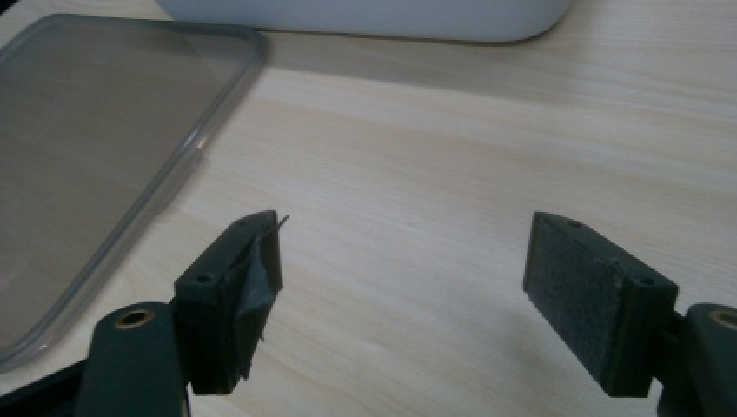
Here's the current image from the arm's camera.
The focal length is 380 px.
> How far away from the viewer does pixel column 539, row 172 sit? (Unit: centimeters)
Somewhere near 16.2 centimeters.
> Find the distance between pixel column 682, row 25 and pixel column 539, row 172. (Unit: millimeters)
It's about 108 millimeters.
